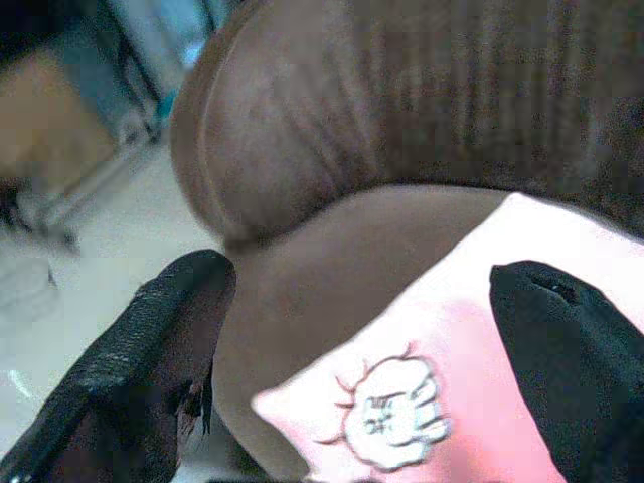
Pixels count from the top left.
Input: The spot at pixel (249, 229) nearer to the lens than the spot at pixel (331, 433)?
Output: no
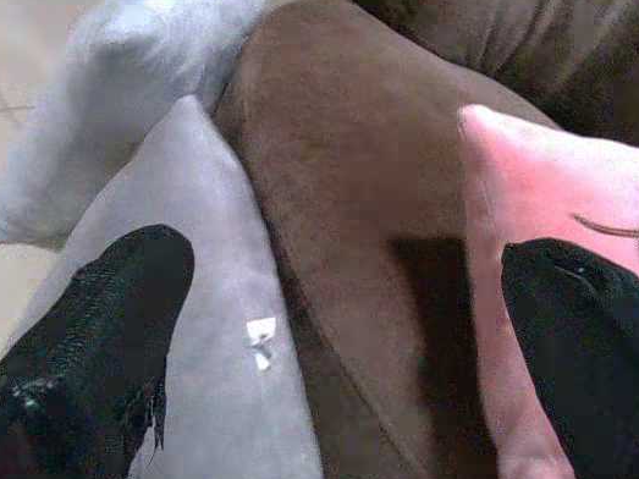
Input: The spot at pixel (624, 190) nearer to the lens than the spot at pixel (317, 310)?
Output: yes
